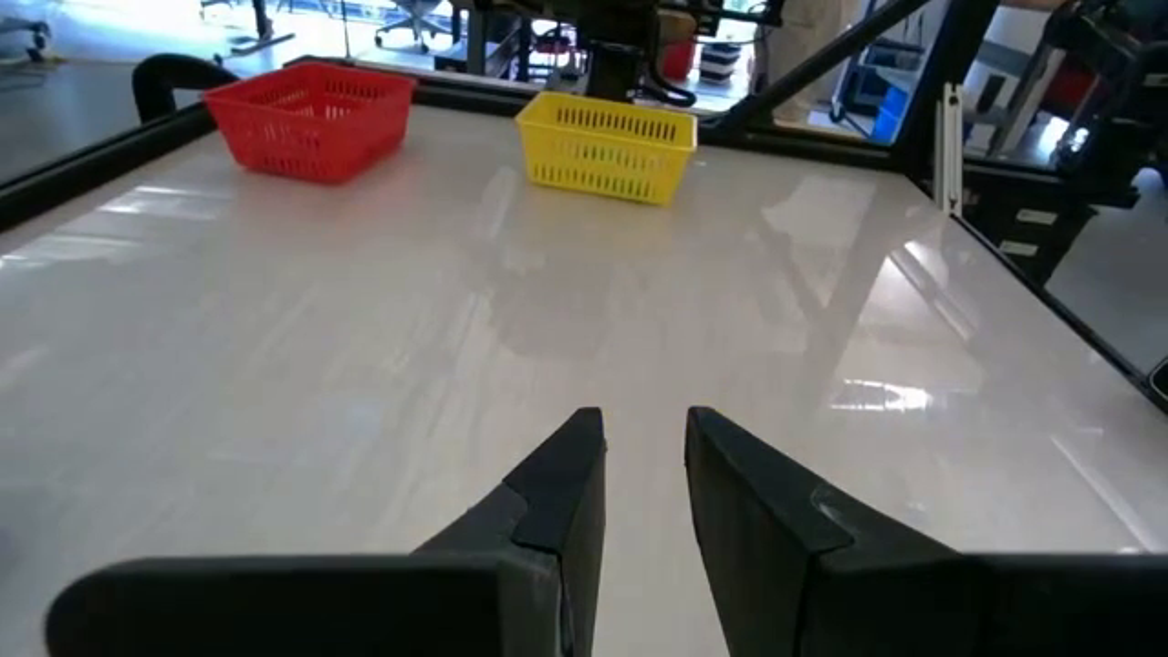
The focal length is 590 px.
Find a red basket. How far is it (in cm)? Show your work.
Pixel: (311, 119)
Edge pixels: (209, 105), (402, 135)
Size in the image = √((402 − 209)² + (135 − 105)²) = 195 px
Actual size ≈ 15.4 cm
Depth = focal length × actual size / size in the image = 590 × 15.4 / 195 = 46.6 cm
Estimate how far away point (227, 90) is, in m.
0.460
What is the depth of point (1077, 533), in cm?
26.4
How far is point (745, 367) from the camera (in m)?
0.338
